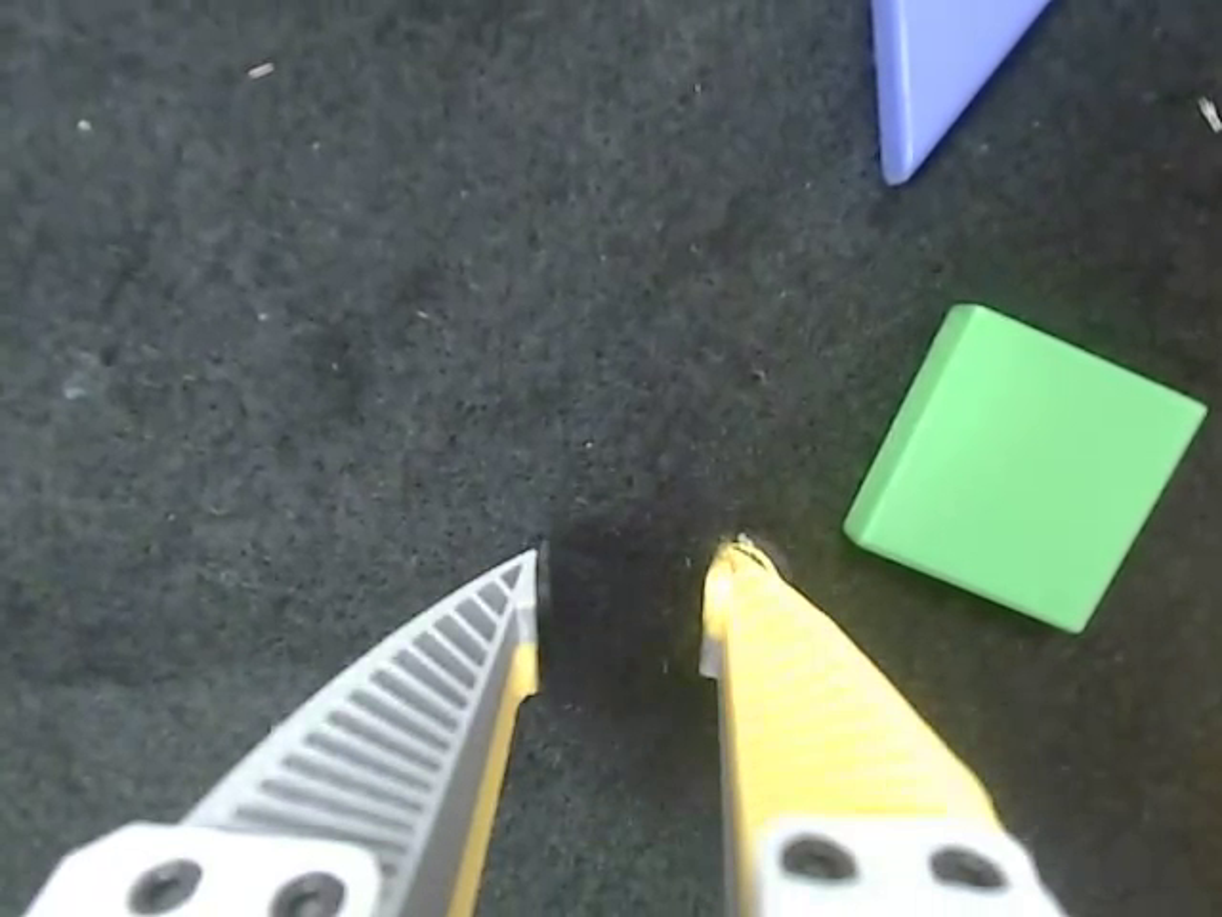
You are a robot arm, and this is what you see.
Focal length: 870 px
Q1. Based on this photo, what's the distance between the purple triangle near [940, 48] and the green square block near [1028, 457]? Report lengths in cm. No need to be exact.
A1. 6 centimetres

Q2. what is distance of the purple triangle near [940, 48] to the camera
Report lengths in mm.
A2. 119 millimetres

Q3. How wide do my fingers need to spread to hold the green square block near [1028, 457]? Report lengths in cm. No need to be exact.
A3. 4 centimetres

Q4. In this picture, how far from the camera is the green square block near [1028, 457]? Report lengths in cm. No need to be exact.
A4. 13 centimetres

